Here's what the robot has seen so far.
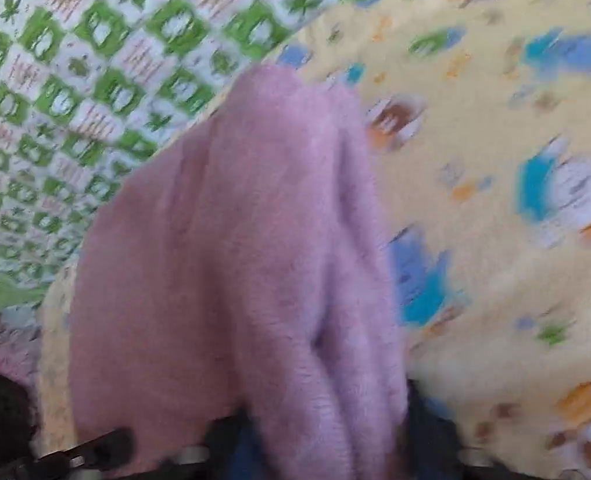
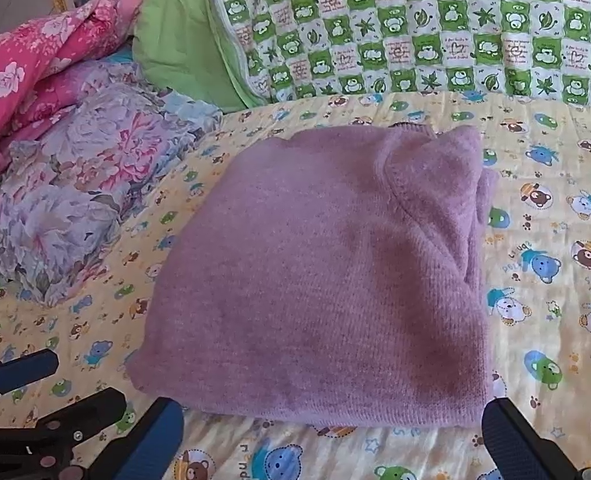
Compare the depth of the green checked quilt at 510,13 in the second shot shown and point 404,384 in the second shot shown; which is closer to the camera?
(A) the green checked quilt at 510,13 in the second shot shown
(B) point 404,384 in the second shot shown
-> B
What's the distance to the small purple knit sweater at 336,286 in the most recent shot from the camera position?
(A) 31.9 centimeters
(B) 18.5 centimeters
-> B
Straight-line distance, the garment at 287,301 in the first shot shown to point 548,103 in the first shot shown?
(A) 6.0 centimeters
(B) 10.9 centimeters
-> B
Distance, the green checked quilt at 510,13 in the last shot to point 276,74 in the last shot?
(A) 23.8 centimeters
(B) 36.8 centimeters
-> B
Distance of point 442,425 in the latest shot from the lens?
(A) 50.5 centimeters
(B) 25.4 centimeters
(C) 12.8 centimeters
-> C
